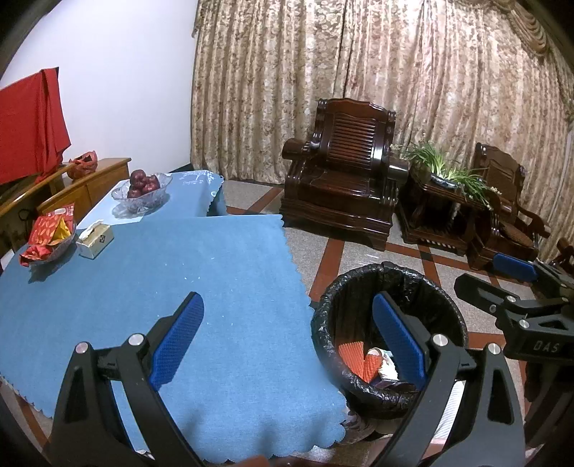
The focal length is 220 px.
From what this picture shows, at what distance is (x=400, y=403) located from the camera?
226 millimetres

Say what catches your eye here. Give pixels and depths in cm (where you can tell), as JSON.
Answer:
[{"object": "tissue box", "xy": [94, 239]}, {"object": "plant stand", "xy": [441, 208], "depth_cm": 172.4}, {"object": "bin", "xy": [390, 277], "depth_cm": 48.1}]

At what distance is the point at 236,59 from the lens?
1.758 m

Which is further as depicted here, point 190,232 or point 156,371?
point 190,232

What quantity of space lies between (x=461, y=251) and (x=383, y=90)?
5.170ft

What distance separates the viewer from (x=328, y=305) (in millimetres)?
397

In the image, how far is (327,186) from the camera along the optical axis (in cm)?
142.6

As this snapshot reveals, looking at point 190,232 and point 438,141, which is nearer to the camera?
point 190,232

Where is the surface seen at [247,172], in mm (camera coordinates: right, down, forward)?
(-472, -719, 2410)

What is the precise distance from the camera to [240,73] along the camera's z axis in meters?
1.842

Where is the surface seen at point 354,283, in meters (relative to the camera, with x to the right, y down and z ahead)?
(0.144, 0.104, 0.467)

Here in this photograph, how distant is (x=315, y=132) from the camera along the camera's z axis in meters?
1.775

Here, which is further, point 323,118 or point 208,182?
point 323,118

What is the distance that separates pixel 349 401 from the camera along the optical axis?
0.894 ft

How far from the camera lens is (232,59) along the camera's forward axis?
1.755m

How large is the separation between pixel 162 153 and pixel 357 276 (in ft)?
7.809

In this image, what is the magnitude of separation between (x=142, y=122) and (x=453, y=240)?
9.845 ft

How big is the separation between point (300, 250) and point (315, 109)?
136.9 centimetres
